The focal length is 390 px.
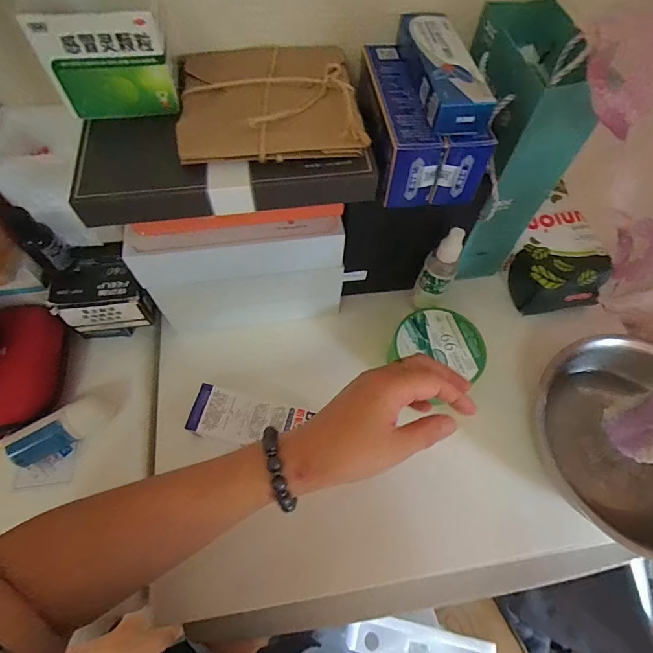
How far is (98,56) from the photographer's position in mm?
278

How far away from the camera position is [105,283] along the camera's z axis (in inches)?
15.51

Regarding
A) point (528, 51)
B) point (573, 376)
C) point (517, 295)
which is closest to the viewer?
point (528, 51)

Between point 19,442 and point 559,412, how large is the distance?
55.8 centimetres

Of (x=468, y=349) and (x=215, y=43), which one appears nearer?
(x=215, y=43)

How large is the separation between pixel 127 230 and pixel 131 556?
25.6 centimetres

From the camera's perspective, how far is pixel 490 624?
0.871 meters

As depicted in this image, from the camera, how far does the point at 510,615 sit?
0.849 metres

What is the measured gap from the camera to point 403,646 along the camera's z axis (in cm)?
87.5

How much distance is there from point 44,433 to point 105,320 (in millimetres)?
123

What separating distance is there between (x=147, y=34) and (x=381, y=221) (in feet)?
0.788

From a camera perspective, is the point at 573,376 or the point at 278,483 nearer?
the point at 278,483

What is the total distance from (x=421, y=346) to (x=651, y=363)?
0.243m

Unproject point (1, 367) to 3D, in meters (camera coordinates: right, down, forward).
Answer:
(-0.344, 0.044, 0.413)

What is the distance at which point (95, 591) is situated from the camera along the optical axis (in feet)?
0.864

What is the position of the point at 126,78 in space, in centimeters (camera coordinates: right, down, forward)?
(-15.0, -18.6, 29.3)

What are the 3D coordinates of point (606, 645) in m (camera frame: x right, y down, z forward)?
(0.516, 0.587, 0.719)

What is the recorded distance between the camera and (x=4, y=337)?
0.381 m

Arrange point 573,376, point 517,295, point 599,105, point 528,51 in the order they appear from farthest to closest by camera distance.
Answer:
point 517,295
point 573,376
point 528,51
point 599,105

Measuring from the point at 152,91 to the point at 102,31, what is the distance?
0.153 ft

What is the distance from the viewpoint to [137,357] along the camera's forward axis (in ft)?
1.467

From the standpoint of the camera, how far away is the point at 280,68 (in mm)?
336

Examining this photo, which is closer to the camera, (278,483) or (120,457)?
(278,483)
